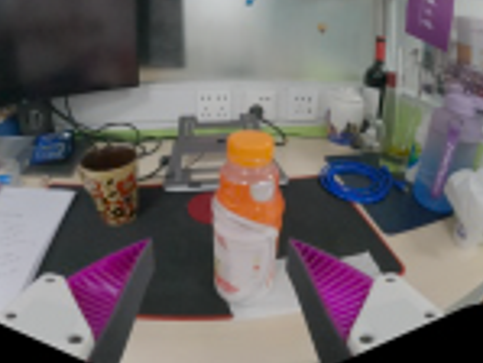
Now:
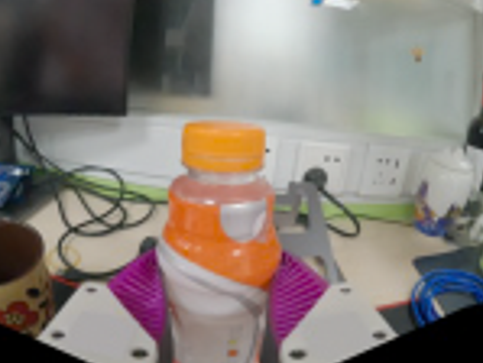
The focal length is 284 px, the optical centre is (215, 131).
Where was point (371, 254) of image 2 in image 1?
[295, 154]
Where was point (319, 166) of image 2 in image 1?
[257, 104]
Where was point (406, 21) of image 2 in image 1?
[313, 6]
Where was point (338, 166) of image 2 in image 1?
[270, 103]
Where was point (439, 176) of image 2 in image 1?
[337, 105]
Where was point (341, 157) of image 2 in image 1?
[271, 97]
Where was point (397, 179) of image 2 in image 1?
[312, 109]
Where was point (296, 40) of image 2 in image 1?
[237, 28]
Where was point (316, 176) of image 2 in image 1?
[256, 110]
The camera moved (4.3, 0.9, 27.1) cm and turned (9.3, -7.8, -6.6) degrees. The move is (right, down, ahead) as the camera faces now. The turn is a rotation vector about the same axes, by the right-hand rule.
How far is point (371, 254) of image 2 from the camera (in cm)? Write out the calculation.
Match in image 1: (295, 154)
Lens distortion: too large to triangulate
Estimated depth ~ 32.0 cm
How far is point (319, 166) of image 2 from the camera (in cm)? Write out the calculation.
Match in image 1: (257, 104)
Lens distortion: too large to triangulate
Estimated depth ~ 40.2 cm
